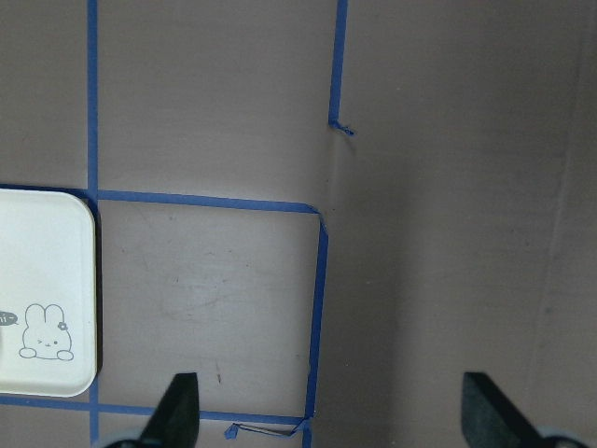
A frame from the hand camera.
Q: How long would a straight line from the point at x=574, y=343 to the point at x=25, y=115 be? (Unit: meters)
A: Approximately 0.620 meters.
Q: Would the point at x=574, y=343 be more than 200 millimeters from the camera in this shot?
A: Yes.
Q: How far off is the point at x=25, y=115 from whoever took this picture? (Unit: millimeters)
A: Approximately 430 millimeters.
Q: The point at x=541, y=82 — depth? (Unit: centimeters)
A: Approximately 42.4 centimeters.
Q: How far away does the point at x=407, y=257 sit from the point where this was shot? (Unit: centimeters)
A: Approximately 45.2 centimeters.
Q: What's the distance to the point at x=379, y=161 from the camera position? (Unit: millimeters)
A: Approximately 436 millimeters.
